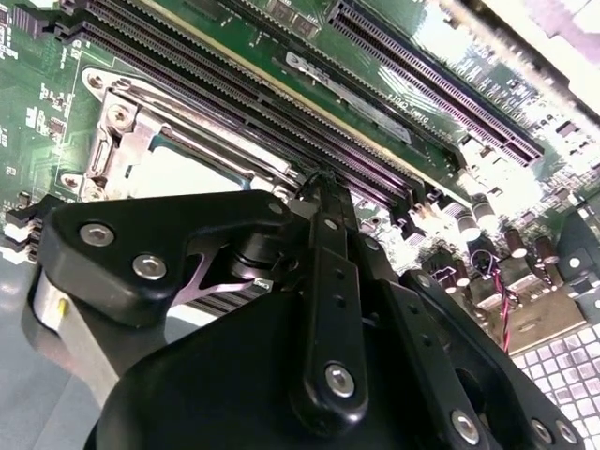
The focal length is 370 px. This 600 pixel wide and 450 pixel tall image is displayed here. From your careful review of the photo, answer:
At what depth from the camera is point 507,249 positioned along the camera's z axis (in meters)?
0.18

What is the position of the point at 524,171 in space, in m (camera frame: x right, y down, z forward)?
(0.091, -0.020, 0.148)

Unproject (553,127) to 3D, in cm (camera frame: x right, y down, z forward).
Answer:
(9.4, -3.5, 13.5)

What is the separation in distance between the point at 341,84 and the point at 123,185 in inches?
4.06

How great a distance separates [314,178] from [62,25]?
9.7 centimetres

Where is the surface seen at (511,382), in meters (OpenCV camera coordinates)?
(0.050, 0.038, 0.086)

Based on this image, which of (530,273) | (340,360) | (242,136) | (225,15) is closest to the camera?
(340,360)

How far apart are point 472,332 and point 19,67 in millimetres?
176

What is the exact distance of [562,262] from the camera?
0.554ft

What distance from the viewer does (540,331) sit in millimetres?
168

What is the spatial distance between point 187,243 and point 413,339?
2.14 inches

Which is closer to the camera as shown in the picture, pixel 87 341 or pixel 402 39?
pixel 87 341

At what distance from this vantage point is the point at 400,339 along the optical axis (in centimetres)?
8.1

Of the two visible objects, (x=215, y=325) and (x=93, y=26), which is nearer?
(x=215, y=325)

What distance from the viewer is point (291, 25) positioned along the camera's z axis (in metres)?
0.12

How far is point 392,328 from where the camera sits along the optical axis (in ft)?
0.28

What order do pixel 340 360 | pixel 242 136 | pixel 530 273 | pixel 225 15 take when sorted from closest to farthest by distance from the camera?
1. pixel 340 360
2. pixel 225 15
3. pixel 242 136
4. pixel 530 273

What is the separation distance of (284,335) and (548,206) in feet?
0.47

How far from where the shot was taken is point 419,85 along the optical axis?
118mm

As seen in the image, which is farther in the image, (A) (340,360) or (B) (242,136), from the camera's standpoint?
(B) (242,136)

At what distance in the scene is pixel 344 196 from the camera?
151 millimetres

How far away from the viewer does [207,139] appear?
0.14m

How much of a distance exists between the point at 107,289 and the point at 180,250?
0.056ft
